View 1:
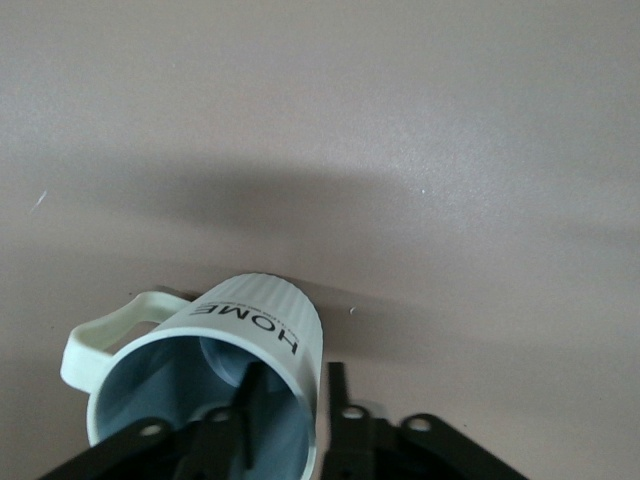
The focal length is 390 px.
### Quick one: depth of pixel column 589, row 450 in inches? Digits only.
8.6

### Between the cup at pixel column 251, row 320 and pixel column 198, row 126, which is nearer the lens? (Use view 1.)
cup at pixel column 251, row 320

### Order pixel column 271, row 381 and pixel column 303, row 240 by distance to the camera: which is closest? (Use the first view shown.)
pixel column 271, row 381

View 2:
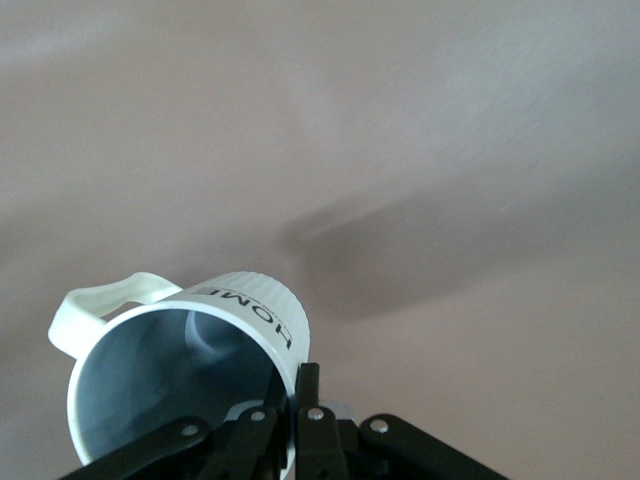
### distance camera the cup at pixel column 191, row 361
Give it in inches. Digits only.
7.9

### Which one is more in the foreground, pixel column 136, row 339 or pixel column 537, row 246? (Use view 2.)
pixel column 136, row 339

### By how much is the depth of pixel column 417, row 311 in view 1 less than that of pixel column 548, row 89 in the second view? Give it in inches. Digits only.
2.3

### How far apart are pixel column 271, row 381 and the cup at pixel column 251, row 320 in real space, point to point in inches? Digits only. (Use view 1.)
1.8

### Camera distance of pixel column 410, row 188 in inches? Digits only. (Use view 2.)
11.6

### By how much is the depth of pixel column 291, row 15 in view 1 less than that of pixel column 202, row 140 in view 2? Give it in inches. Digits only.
4.2

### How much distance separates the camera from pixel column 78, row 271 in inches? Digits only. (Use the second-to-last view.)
8.9

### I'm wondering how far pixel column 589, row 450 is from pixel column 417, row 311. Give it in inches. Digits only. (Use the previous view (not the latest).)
5.1

